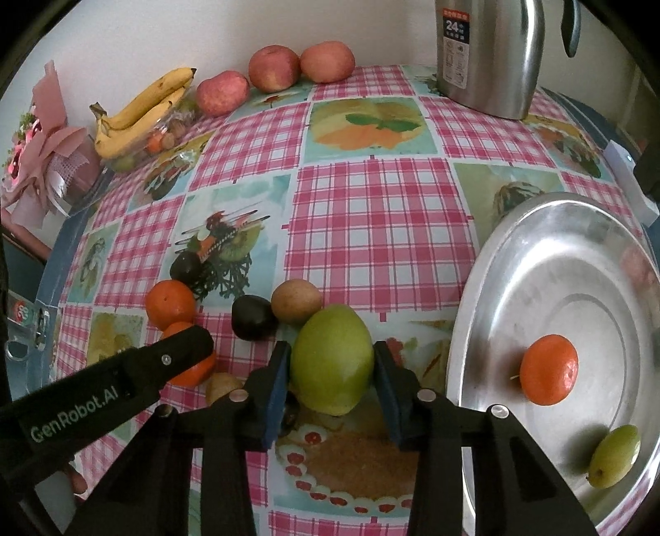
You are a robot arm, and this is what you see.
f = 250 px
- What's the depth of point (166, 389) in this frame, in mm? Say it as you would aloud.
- one hundred forty-two millimetres
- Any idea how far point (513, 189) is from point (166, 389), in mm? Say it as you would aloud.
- two hundred ninety-nine millimetres
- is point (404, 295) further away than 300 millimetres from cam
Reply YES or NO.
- NO
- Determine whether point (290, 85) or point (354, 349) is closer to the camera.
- point (354, 349)
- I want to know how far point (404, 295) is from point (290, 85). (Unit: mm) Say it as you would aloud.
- three hundred thirty-one millimetres
